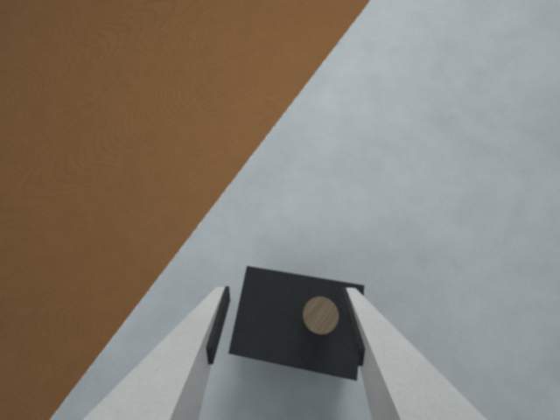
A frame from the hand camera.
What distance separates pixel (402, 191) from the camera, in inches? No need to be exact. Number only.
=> 13
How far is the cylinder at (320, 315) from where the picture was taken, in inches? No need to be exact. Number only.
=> 8
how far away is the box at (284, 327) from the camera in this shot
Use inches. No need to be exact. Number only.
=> 9
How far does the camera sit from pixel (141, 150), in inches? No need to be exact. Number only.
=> 59
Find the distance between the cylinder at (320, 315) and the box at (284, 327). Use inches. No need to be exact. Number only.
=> 2
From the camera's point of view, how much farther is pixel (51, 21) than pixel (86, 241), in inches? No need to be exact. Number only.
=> 22
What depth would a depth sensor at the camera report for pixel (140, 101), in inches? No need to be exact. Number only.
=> 64
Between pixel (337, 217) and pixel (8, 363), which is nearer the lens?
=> pixel (337, 217)
